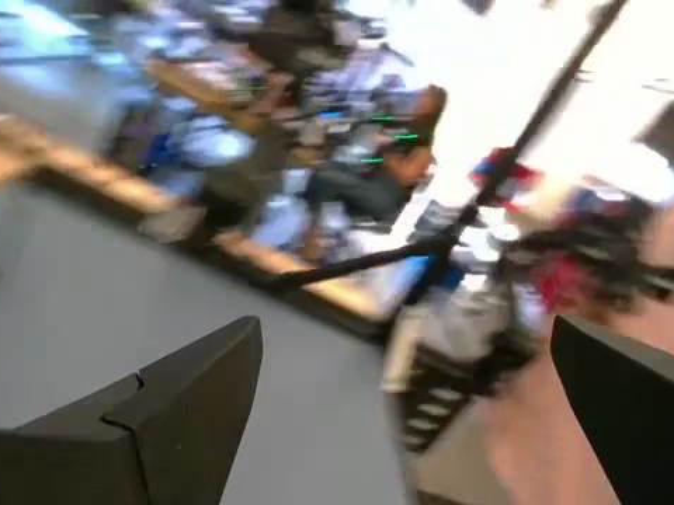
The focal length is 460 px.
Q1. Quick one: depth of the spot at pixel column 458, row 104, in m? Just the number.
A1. 2.879

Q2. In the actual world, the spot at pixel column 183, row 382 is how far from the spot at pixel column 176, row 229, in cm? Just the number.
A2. 72.0

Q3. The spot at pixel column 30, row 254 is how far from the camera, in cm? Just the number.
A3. 57.1

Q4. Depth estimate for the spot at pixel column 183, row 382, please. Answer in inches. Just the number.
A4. 2.9

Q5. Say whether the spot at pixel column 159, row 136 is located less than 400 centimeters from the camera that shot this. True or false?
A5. True

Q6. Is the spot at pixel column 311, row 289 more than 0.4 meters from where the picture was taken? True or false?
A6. True

